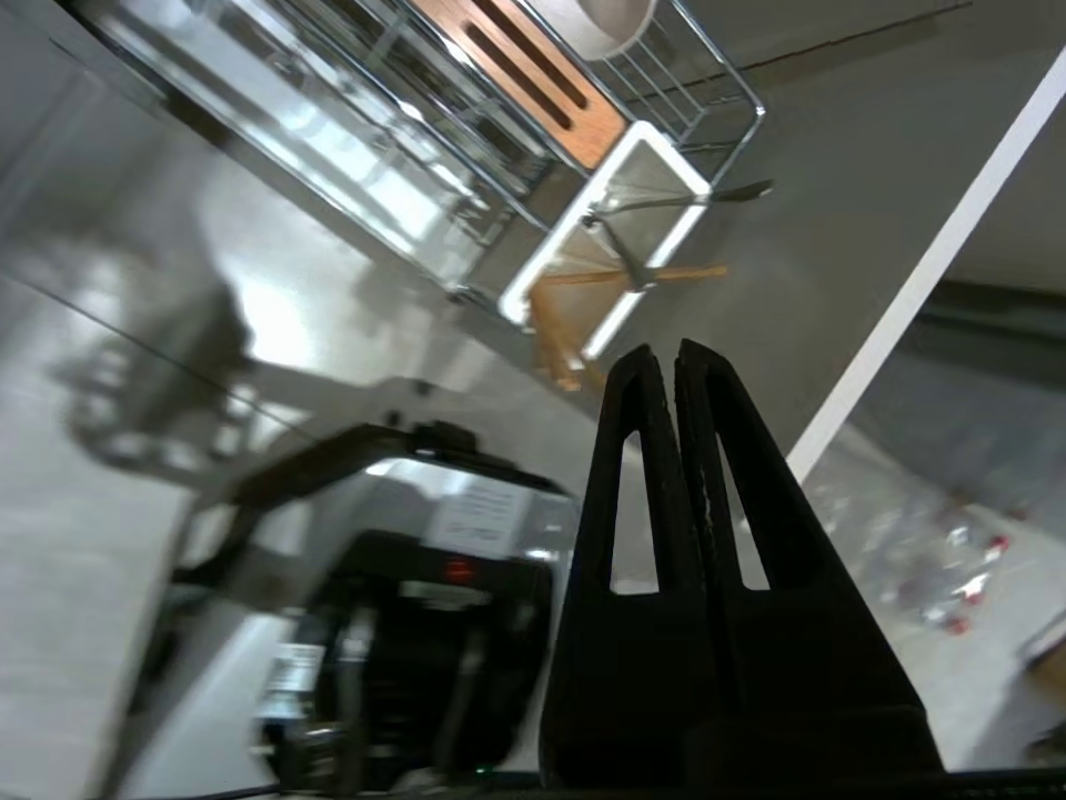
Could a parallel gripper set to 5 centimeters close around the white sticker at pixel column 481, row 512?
no

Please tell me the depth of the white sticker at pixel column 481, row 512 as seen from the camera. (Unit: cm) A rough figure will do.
86 centimeters

